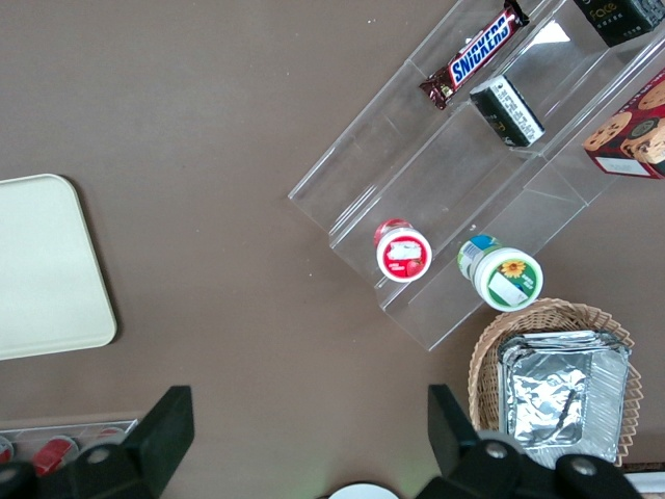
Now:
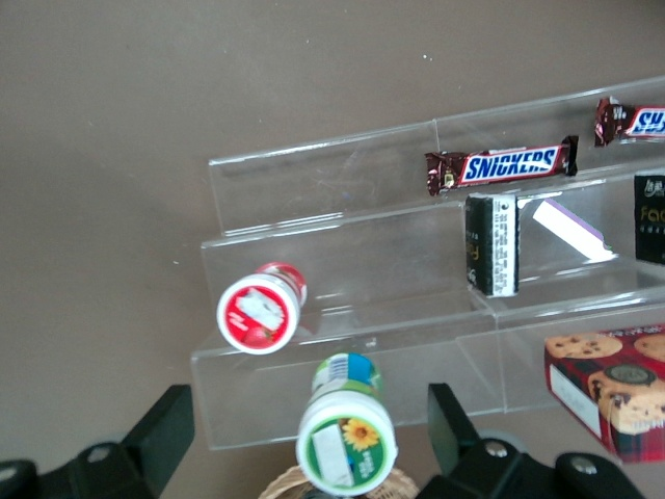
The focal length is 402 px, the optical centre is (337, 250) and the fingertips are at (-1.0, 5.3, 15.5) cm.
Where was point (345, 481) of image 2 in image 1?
[522, 297]
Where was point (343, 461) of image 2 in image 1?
[514, 288]
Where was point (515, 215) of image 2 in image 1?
[510, 85]
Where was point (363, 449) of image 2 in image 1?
[520, 274]
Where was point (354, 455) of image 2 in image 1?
[518, 281]
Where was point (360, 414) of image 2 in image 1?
[505, 258]
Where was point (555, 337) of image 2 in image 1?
[587, 138]
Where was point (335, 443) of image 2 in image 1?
[503, 282]
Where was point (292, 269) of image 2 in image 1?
[395, 220]
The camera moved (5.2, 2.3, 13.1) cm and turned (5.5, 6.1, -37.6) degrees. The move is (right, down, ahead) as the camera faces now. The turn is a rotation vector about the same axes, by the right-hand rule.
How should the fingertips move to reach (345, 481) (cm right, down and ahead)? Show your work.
Match in image 1: (522, 297)
Lens distortion: small
Without the rotation = (522, 297) rotated by (-5.5, -6.1, 37.6) degrees = (402, 421)
Disparity in y = 421 - 481 = -60 px
Pixels from centre = 421 - 250 = 171 px
Depth = (focal length * move down - pixels from centre * move ahead) / disparity = (402 * 2.3 - 171 * 13.1) / (-60) = (924.6 - 2240.1) / (-60) = -1315.5 / (-60) = 21.9 cm
Right of the camera: about 0.4 cm
Down from the camera: about 12.7 cm
Offset = (right, down, depth) - fingertips = (0.4, 12.7, 21.9) - (-1.0, 5.3, 15.5) = (1.4, 7.4, 6.4) cm
Between the fingers? no
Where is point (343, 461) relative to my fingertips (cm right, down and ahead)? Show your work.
Match in image 1: (514, 288)
Lens distortion: small
Without the rotation = (514, 288) rotated by (-5.5, -6.1, 37.6) degrees = (401, 409)
Disparity in x = 401 - 343 = 58 px
Pixels from centre = 401 - 337 = 64 px
Depth = (focal length * move right - pixels from centre * move ahead) / disparity = (402 * 5.2 - 64 * 13.1) / 58 = (2090.4 - 838.4) / 58 = 1252 / 58 = 21.6 cm
Right of the camera: about 0.3 cm
Down from the camera: about 11.5 cm
Offset = (right, down, depth) - fingertips = (0.3, 11.5, 21.6) - (-1.0, 5.3, 15.5) = (1.3, 6.2, 6.1) cm
Between the fingers? no
